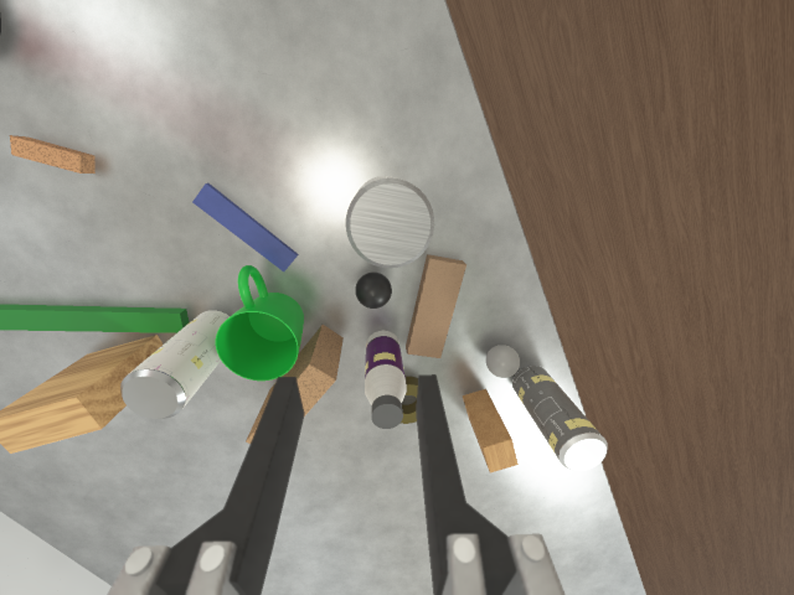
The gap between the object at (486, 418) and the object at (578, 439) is 4 centimeters.
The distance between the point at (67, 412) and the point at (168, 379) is 11 centimeters.
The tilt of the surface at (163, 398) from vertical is 90 deg.
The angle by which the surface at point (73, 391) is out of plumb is 0 deg.
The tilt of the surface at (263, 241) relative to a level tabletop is 1 deg.
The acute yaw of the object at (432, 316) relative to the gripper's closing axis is 79 deg.
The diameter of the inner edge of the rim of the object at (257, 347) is 8 centimeters.
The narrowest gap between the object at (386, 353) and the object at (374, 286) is 4 centimeters.
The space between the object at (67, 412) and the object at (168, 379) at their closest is 5 centimeters.
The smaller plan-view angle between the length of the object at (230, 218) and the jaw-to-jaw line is 42 deg.
